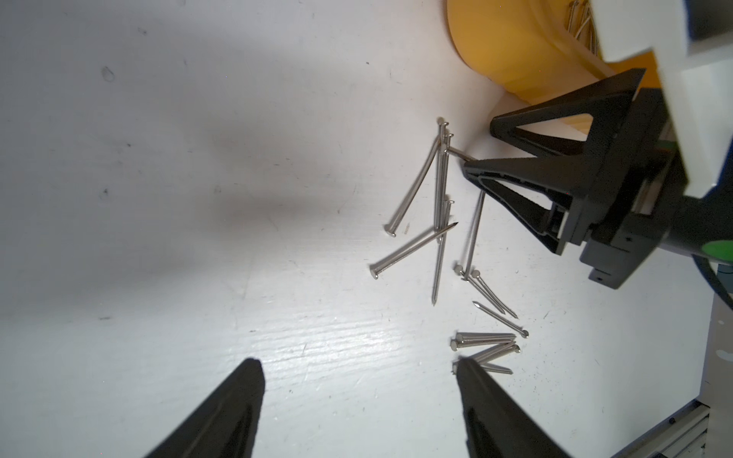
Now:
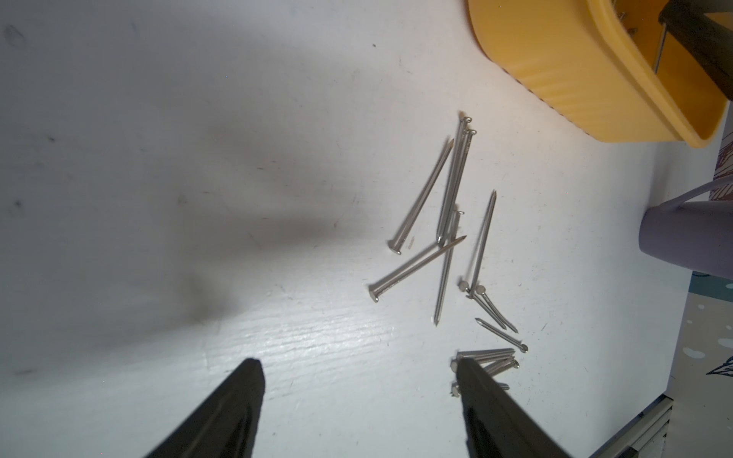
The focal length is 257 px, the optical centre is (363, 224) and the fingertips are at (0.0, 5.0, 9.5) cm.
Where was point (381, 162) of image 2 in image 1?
[376, 158]
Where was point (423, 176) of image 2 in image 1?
[415, 170]
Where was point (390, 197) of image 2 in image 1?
[386, 188]
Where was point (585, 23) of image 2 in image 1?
[541, 36]
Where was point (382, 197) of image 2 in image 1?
[378, 188]
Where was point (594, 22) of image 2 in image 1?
[549, 35]
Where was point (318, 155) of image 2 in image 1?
[323, 153]
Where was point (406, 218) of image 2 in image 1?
[399, 205]
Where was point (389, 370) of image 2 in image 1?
[391, 344]
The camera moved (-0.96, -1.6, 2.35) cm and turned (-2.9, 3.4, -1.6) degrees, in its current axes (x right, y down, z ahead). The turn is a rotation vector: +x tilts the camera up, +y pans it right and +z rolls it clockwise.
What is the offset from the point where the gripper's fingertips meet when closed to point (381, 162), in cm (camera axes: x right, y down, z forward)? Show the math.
Same point in image 1: (376, 158)
Lens distortion: small
Without the rotation = (376, 158) rotated by (2.9, -3.4, 1.6) degrees = (363, 144)
Shift in x = 363 - 381 = -18 px
Pixels from centre = 363 - 363 = 0 px
Depth = (focal length · move right - pixels from centre · move ahead) / shift = (257 · (-0.96) - 0 · 2.35) / (-18) = (-246.72 - 0) / (-18) = -246.72 / (-18) = 13.7 cm
Right of the camera ≈ 1.0 cm
Down from the camera ≈ -3.1 cm
From the fingertips = (right, down, depth) - fingertips = (1.0, -3.1, 13.7) - (0.0, 5.0, 9.5) = (1.0, -8.1, 4.2) cm
If I closed now, would that point be between the fingertips? no
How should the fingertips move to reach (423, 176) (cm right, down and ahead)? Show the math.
Same point in image 1: (415, 170)
Lens distortion: small
Without the rotation = (415, 170) rotated by (2.9, -3.4, 1.6) degrees = (401, 158)
Shift in x = 401 - 423 = -22 px
Pixels from centre = 401 - 363 = 38 px
Depth = (focal length · move right - pixels from centre · move ahead) / shift = (257 · (-0.96) - 38 · 2.35) / (-22) = (-246.72 - 89.3) / (-22) = -336.02 / (-22) = 15.3 cm
Right of the camera ≈ 3.6 cm
Down from the camera ≈ -2.7 cm
From the fingertips = (right, down, depth) - fingertips = (3.6, -2.7, 15.3) - (0.0, 5.0, 9.5) = (3.6, -7.7, 5.8) cm
If I closed now, would that point be between the fingertips? no
